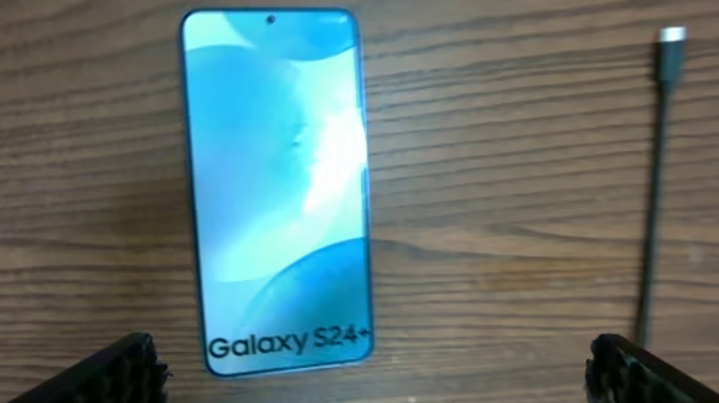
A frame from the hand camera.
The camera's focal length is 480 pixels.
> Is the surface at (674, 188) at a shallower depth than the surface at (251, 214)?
No.
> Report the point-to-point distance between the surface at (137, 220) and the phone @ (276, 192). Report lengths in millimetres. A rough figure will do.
61 mm or so.
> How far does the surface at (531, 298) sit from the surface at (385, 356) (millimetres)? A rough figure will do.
Estimated: 80 mm.
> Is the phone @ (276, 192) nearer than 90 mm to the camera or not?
No.
